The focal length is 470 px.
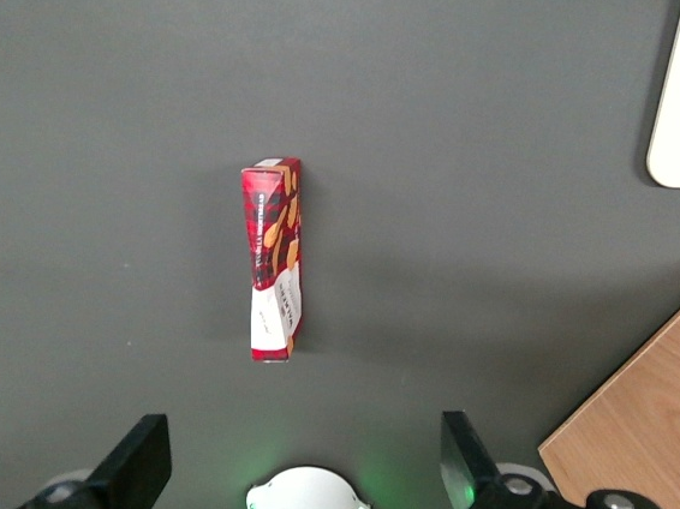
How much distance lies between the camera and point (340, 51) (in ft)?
1.68

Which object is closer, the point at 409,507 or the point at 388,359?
the point at 388,359

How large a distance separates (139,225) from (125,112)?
0.442 ft

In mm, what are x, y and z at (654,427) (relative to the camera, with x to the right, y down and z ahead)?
(344, 190, 505)

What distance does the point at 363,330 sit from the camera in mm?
608

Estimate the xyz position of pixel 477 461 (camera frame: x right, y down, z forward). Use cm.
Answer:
(3.4, 5.1, 11.4)

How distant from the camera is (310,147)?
54.3cm

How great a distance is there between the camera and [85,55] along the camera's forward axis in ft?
1.73

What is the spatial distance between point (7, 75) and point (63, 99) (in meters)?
0.07

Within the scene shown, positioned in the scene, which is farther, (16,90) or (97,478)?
(16,90)

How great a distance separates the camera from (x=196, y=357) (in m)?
0.63

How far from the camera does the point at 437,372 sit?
0.62m

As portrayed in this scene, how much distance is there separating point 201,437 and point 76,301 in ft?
0.85

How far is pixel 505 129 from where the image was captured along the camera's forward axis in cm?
52.7

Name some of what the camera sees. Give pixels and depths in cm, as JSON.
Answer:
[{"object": "cookie box", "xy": [273, 261], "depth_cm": 49.6}, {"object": "cabinet", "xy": [651, 419], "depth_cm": 51.3}]

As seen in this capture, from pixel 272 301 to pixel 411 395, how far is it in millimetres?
263

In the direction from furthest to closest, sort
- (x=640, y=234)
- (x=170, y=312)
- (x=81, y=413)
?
(x=81, y=413), (x=170, y=312), (x=640, y=234)

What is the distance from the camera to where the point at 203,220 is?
57.6 cm
